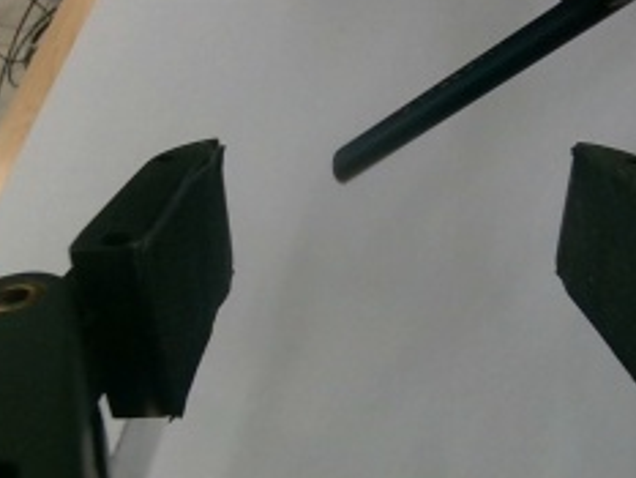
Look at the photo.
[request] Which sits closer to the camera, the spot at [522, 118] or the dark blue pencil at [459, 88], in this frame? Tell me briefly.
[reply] the dark blue pencil at [459, 88]
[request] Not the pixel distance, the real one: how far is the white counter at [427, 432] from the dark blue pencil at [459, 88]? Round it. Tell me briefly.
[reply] Just about 13 cm.
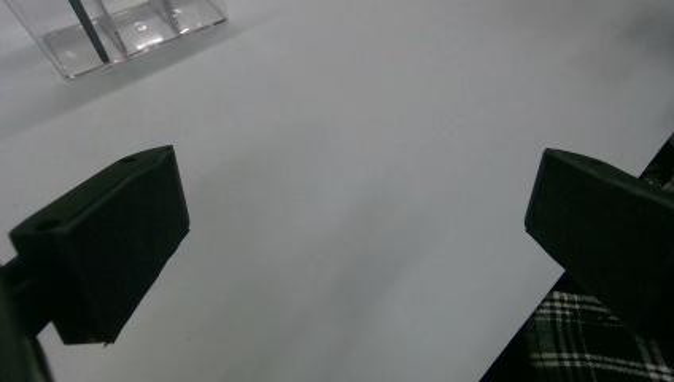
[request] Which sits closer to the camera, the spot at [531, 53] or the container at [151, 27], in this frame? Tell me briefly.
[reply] the container at [151, 27]
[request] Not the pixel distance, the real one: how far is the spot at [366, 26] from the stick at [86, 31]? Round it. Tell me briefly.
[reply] Just about 20 cm.
